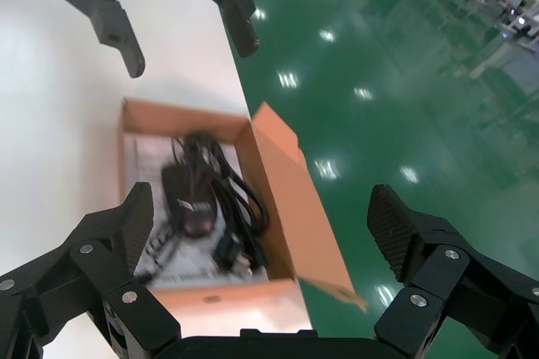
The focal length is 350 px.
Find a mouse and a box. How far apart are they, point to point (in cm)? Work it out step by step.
Mouse: at (189, 200), depth ≈ 40.9 cm
Box: at (308, 263), depth ≈ 45.1 cm
Difference across the image ≈ 17.2 cm
Depth difference = 45.1 - 40.9 = 4.2 cm
Total distance = √(difference across the image² + depth difference²) = √(17.2² + 4.2²) = 17.7 cm
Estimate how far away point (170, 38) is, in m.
0.60
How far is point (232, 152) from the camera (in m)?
0.51
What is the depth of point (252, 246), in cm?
42.0
